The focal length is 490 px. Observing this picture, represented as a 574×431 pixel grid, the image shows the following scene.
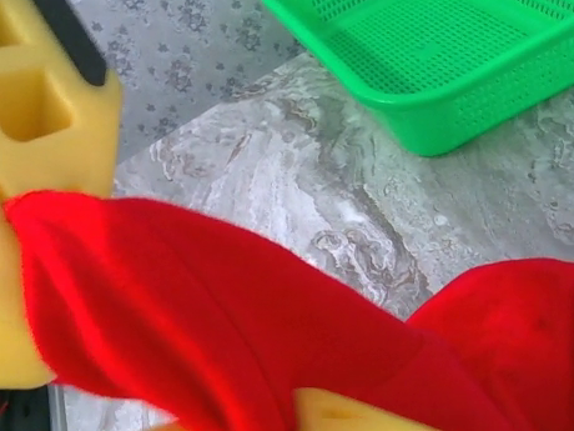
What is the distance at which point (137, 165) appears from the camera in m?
0.634

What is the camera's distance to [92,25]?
0.604 metres

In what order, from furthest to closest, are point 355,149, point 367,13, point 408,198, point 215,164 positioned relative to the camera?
point 367,13 → point 215,164 → point 355,149 → point 408,198

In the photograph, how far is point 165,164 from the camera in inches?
24.07

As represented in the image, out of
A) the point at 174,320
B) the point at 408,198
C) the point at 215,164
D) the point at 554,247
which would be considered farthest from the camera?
the point at 215,164

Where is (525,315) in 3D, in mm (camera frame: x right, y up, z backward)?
(132, -55, -270)

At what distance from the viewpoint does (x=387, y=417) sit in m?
0.077

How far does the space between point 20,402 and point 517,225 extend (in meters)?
0.456

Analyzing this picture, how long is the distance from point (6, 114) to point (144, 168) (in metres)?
0.574

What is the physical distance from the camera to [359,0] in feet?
2.179

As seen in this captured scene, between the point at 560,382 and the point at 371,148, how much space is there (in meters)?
0.302

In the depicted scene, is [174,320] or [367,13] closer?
[174,320]

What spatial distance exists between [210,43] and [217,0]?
0.185ft

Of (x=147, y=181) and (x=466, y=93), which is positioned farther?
(x=147, y=181)

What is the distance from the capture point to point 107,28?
2.011 feet

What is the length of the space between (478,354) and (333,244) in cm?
18.8

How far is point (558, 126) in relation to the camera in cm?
43.3

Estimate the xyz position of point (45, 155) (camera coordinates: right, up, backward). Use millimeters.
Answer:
(-33, 8, -66)

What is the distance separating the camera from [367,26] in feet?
2.108

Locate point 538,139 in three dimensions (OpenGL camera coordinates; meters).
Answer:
(0.219, 0.066, -0.431)

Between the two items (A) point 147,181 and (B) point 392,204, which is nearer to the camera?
(B) point 392,204

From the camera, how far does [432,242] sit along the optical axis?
0.400 metres
